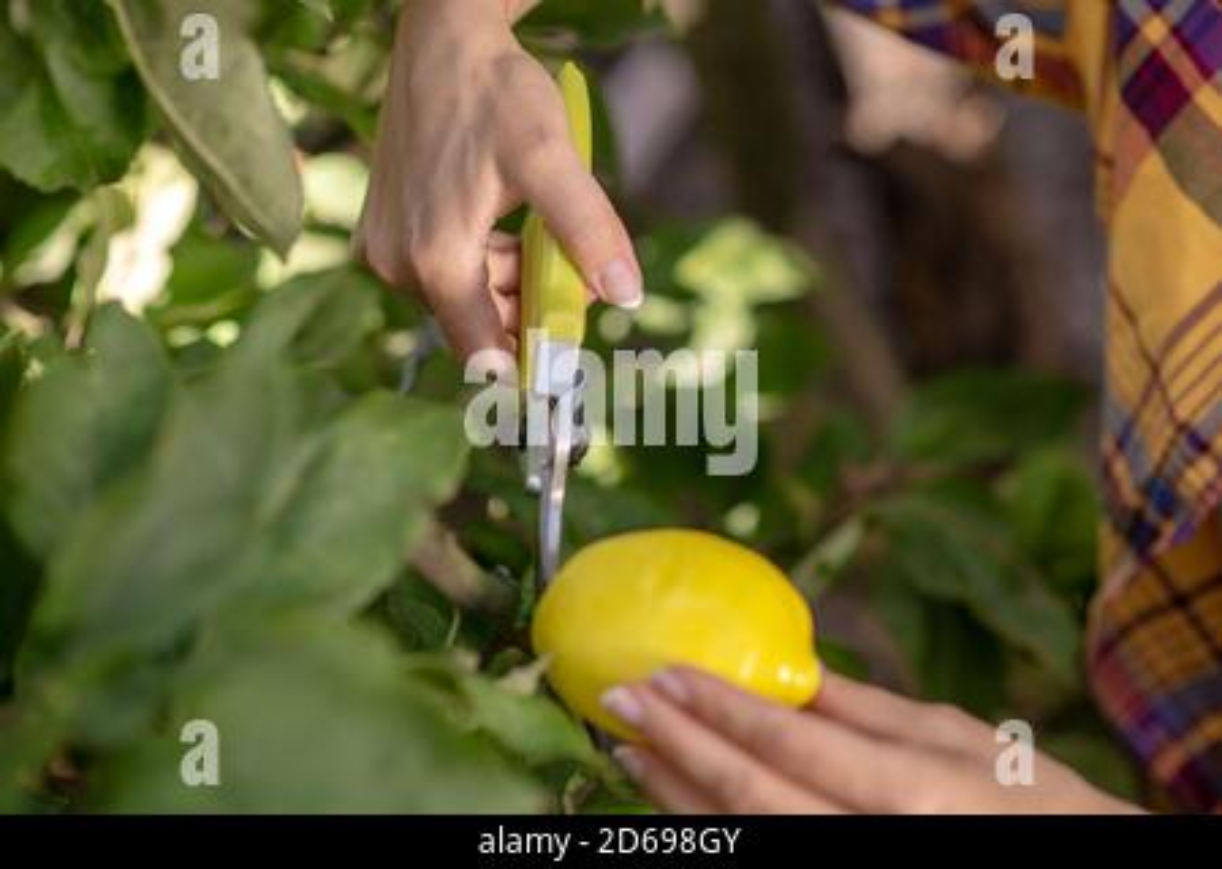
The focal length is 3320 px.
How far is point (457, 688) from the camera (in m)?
0.95
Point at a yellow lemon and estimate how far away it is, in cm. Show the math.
Position in the image: (672, 620)
Endpoints: (536, 617), (813, 623)
Size in the image = √((813 - 536)² + (623 - 617)²) = 277 px
Real size ≈ 8.5 cm
Depth = focal length × real size / size in the image = 3320 × 8.5 / 277 = 101.9 cm
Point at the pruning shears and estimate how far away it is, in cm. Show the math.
Position in the image: (552, 351)
Endpoints: (541, 579), (568, 63)
Size in the image = √((568 - 541)² + (579 - 63)²) = 517 px
Real size ≈ 17.2 cm
Depth = focal length × real size / size in the image = 3320 × 17.2 / 517 = 110.5 cm
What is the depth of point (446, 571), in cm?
114.3
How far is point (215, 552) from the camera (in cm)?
89.3
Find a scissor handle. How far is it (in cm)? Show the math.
Position in the image: (547, 253)
Endpoints: (528, 386), (574, 63)
Size in the image = √((574 - 528)² + (386 - 63)²) = 326 px
Real size ≈ 11.0 cm
Depth = focal length × real size / size in the image = 3320 × 11.0 / 326 = 112.0 cm
